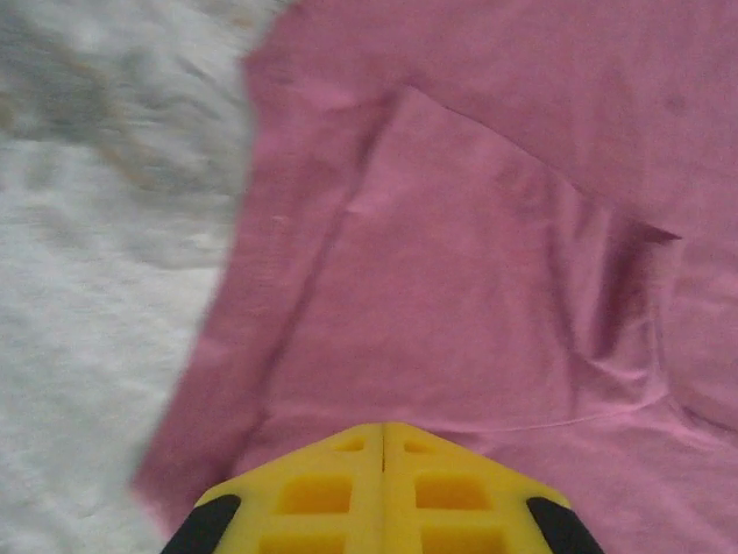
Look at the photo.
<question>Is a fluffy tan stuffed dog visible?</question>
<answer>No.</answer>
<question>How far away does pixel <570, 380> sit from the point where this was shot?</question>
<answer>About 22.3 cm.</answer>
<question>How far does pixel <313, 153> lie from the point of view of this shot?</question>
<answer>About 21.0 cm.</answer>
